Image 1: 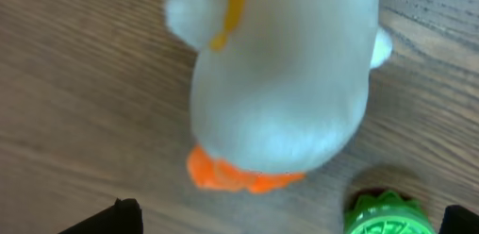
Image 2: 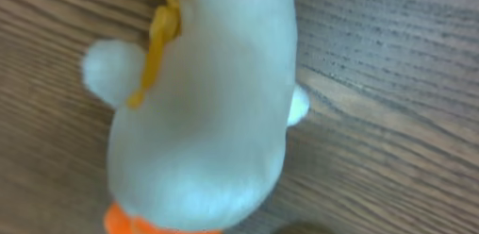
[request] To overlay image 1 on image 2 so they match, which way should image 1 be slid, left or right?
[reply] left
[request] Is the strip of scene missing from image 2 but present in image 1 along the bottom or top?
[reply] bottom
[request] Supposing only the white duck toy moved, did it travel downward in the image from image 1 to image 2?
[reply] yes
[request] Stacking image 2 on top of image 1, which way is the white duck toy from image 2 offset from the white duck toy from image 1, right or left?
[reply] left
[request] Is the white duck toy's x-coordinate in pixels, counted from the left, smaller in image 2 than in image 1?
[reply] yes
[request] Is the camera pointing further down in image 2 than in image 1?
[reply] no
